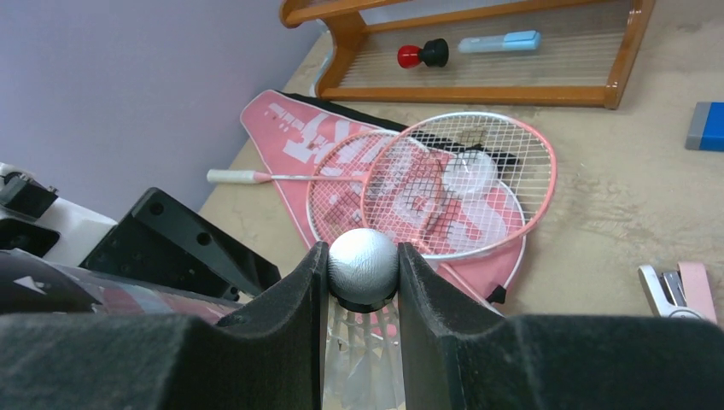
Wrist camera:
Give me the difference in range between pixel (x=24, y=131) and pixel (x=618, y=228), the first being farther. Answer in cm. 22.3
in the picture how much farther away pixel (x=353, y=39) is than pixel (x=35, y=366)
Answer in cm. 68.9
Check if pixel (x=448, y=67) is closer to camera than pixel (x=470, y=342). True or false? False.
